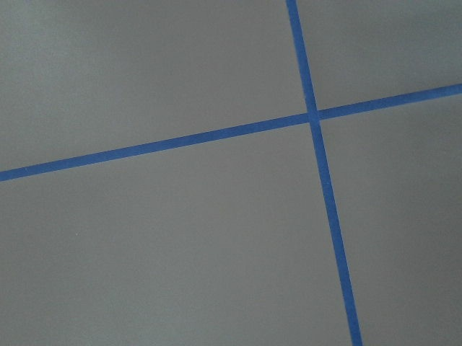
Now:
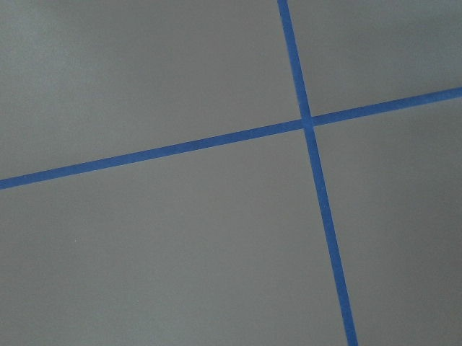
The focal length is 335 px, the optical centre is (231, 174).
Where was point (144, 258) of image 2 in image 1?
[146, 252]
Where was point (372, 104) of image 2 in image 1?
[379, 99]
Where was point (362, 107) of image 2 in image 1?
[368, 101]
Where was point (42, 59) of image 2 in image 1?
[44, 49]
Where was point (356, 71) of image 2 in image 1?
[363, 64]
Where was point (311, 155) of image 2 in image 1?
[316, 149]
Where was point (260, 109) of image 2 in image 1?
[266, 102]
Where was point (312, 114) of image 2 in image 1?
[319, 108]
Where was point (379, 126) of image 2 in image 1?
[386, 121]
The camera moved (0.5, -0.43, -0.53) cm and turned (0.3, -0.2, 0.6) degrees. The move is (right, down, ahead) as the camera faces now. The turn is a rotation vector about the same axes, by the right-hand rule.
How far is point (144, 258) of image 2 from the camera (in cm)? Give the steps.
Match in image 1: (146, 252)
Lens distortion: small
Without the rotation = (146, 252) rotated by (-0.3, 0.2, -0.6) degrees = (148, 255)
Disparity in x = 148 - 144 = 4 px, too small to triangulate
Depth by eye ≈ 35.2 cm
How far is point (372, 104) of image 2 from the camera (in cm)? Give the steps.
Match in image 1: (379, 99)
Lens distortion: small
Without the rotation = (379, 99) rotated by (-0.3, 0.2, -0.6) degrees = (379, 99)
Disparity in x = 379 - 372 = 7 px, too small to triangulate
Depth by eye ≈ 34.2 cm
